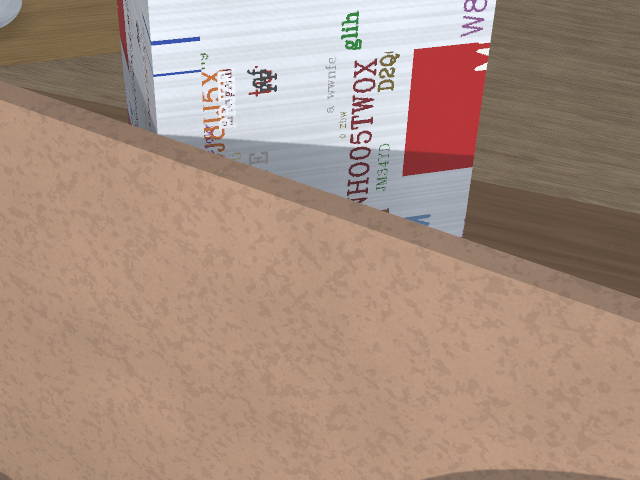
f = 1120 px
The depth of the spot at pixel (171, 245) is 24 centimetres.
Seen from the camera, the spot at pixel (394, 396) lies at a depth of 23 centimetres.
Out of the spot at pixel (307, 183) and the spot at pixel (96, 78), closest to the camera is the spot at pixel (307, 183).
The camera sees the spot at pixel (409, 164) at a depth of 25 centimetres.
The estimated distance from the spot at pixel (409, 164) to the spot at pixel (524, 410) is 6 centimetres.
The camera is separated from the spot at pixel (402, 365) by 22 centimetres.
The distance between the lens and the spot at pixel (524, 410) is 21 centimetres.
